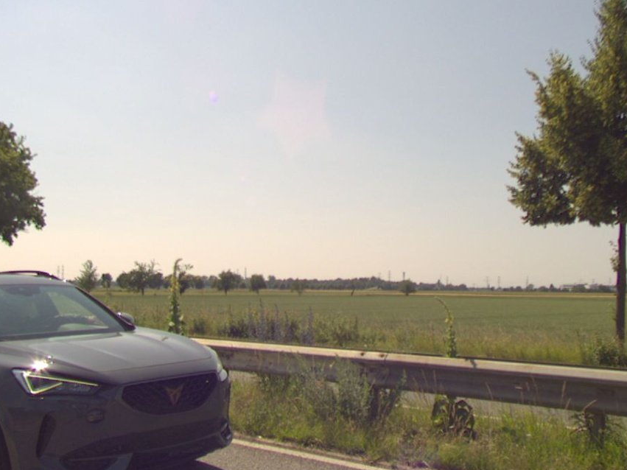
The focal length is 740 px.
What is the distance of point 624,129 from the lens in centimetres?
1929

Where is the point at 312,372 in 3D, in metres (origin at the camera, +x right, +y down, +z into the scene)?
(-0.02, 1.21, 6.60)

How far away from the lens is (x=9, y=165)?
38.8 m

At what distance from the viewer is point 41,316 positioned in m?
6.47

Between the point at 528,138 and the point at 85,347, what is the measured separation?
1772cm

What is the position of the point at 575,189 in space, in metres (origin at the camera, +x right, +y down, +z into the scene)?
(6.65, -1.10, 19.31)

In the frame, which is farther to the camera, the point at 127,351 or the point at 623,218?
the point at 623,218

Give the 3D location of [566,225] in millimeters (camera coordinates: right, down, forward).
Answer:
(6896, -226, 20682)

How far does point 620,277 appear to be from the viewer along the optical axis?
19925mm

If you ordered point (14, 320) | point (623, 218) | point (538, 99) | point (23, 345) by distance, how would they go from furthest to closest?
point (538, 99), point (623, 218), point (14, 320), point (23, 345)

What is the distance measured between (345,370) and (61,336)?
2.49 meters

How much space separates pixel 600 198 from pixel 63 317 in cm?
1544

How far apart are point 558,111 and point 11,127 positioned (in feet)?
116

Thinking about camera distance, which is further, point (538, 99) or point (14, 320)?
point (538, 99)

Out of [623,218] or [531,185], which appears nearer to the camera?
[623,218]

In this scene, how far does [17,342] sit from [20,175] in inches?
1627

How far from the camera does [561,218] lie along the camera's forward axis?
2066 centimetres

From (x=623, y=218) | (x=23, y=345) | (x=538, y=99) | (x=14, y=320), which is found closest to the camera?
(x=23, y=345)

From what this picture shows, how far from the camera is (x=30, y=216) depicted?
39.1 m

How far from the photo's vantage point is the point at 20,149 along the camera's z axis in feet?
131

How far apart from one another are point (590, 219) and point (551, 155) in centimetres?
263

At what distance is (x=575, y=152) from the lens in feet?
63.4

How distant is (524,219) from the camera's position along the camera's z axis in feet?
68.3
